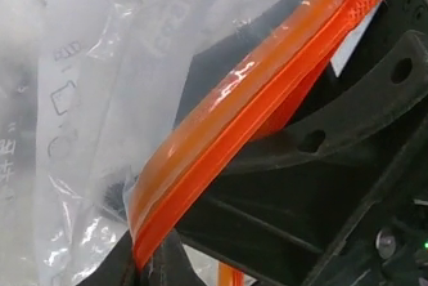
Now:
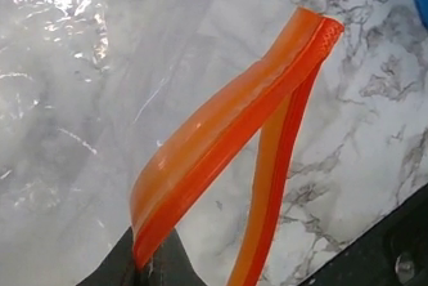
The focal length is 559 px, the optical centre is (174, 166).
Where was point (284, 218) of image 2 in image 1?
hidden
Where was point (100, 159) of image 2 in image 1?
[85, 148]
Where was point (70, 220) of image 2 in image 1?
[52, 208]
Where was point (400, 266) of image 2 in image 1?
[381, 241]
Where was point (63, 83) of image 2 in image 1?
[44, 71]
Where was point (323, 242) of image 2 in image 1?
hidden
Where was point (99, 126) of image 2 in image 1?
[79, 115]
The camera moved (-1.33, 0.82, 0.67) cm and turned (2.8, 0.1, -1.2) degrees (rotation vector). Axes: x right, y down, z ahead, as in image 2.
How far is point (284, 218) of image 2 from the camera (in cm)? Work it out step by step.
In image 1: hidden, so can't triangulate
Depth by eye ≈ 42.7 cm
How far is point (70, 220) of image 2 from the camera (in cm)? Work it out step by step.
In image 1: (52, 208)
Lens distortion: small
With the camera's turn undone = (52, 208) rotated by (-2.8, -0.1, 1.2) degrees = (49, 233)
Shift in x = 49 - 70 = -21 px
Pixels from centre = 49 - 174 = -125 px
Depth = (focal length · move right - pixels from centre · move ahead) / shift = (559 · (-1.33) - (-125) · 0.67) / (-21) = (-743.47 - (-83.75)) / (-21) = -659.72 / (-21) = 31.4 cm
